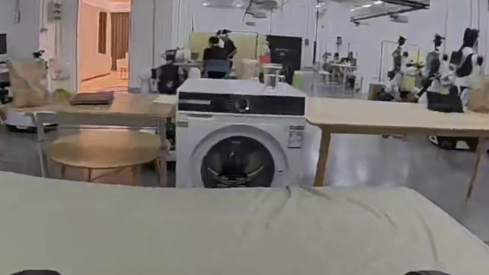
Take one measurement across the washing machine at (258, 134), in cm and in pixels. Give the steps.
Physical size ≈ 57.1 cm
Edges: (176, 131), (303, 136)
Size in the image = √((303 − 176)² + (136 − 131)²) = 127 px
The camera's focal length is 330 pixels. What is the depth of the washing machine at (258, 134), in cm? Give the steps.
Distance = focal length × physical size / size in the image = 330 × 57.1 / 127 = 148.4 cm
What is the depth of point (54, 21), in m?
5.652
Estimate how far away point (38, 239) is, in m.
0.696
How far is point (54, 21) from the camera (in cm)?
565.5
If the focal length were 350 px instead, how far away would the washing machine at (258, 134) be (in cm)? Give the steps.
Distance = focal length × physical size / size in the image = 350 × 57.1 / 127 = 157.4 cm
